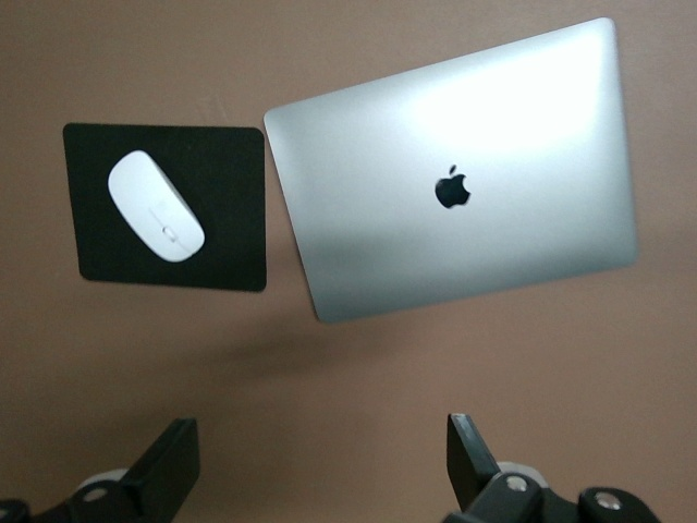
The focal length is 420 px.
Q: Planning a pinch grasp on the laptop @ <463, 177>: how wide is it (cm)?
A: 21.2 centimeters
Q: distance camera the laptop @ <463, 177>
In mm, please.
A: 382 millimeters
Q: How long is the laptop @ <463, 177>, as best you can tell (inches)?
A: 12.0 inches
